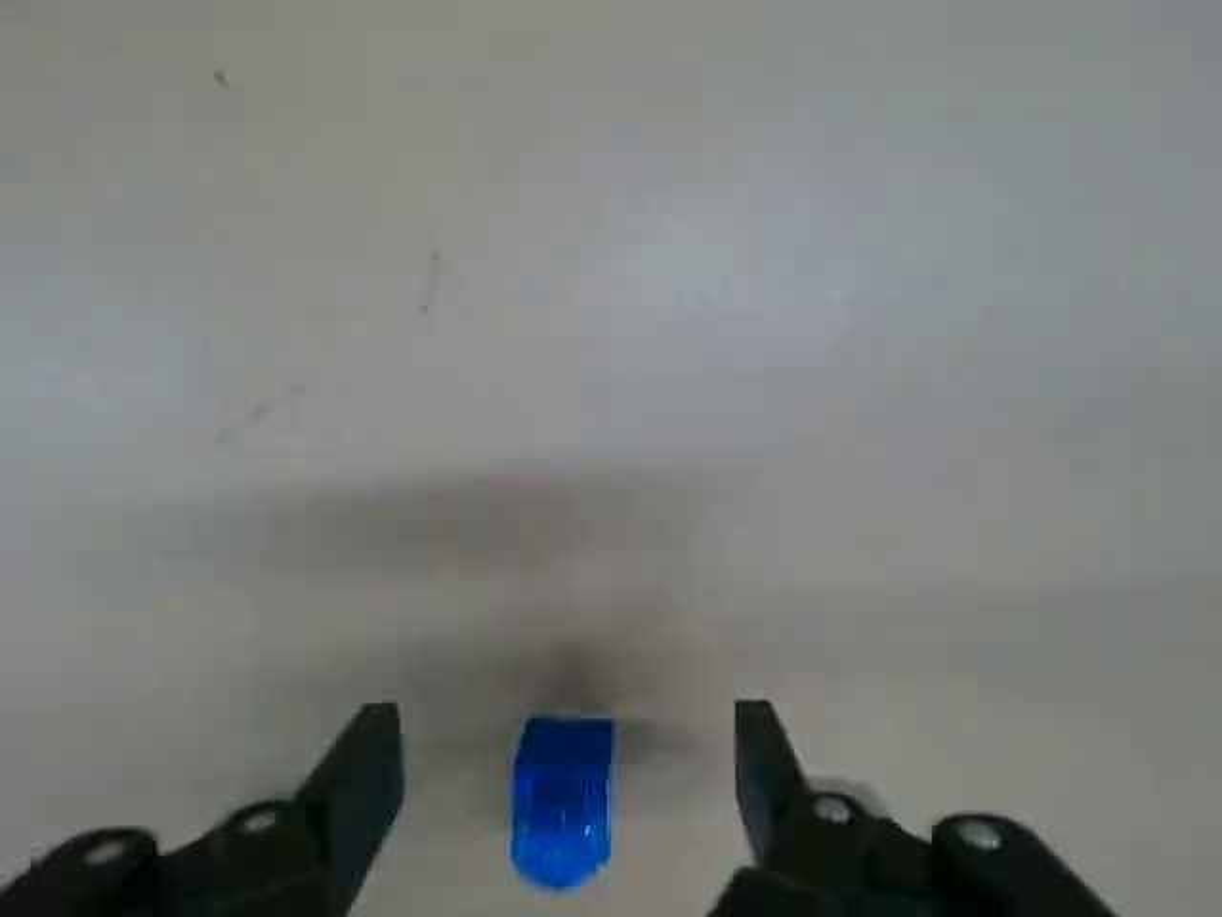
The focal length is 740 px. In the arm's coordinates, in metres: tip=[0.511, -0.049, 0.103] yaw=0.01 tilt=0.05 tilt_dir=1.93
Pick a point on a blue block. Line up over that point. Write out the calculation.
Blue block: pixel (562, 765)
Where the gripper would land: (595, 602)
Error right in the picture: about -0.008 m
Error up in the picture: about -0.042 m
Picture right, in the arm's axes = (cos(yaw), sin(yaw)) = (cos(0.01), sin(0.01)) = (1.000, 0.010)
Picture up, in the arm's axes = (-sin(yaw), cos(yaw)) = (-0.010, 1.000)
Move = error right * picture right + error up * picture up = -0.008 * (1.000, 0.010) + (-0.042) * (-0.010, 1.000) = (-0.008, -0.042) m
New position = tip + move = (0.511, -0.049) + (-0.008, -0.042) = (0.503, -0.091) m
Distance to move = sqrt((-0.008)^2 + (-0.042)^2) = 0.043 m
Lined up before moving (within 0.02 m)? 0.043 >= 0.02, so no
